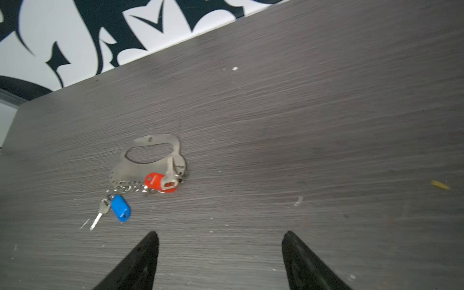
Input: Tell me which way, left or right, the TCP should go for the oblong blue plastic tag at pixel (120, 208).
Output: left
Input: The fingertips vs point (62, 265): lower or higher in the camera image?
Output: higher
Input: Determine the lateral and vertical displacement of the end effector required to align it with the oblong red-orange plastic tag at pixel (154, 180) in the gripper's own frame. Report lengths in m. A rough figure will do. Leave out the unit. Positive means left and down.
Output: [0.09, 0.06]
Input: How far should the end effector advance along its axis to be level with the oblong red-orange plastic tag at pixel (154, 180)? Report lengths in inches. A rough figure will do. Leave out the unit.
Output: 5
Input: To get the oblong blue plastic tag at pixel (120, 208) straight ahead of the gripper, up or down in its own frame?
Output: down
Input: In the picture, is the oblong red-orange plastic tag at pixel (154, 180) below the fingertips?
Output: no
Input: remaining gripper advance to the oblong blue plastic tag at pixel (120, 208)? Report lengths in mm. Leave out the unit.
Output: 131
